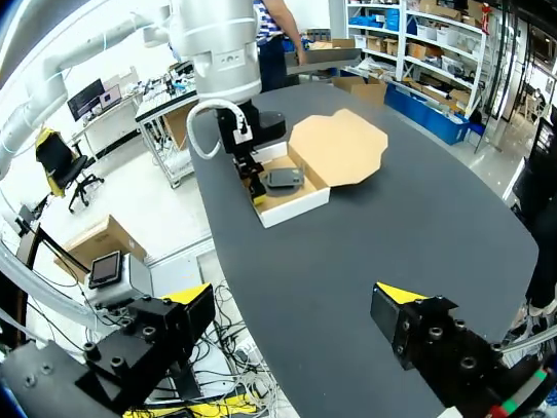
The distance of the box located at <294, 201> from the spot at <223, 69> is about 0.26 metres.
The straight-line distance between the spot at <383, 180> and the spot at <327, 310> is 0.32 metres.
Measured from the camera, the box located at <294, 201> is 0.40 metres away.
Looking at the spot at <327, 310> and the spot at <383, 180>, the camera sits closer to the spot at <327, 310>.
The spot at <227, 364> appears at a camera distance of 0.77 metres.
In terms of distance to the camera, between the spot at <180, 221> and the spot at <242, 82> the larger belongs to the spot at <180, 221>.
